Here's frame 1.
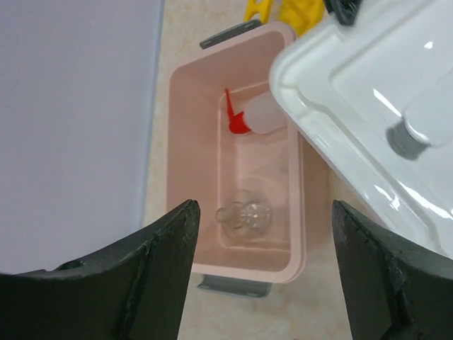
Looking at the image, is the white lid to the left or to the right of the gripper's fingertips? Right
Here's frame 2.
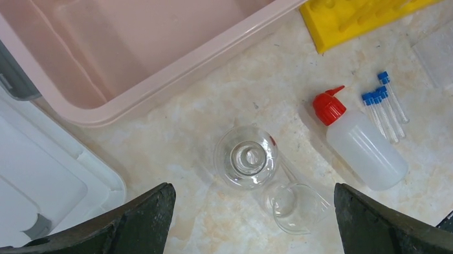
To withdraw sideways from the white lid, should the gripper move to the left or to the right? Right
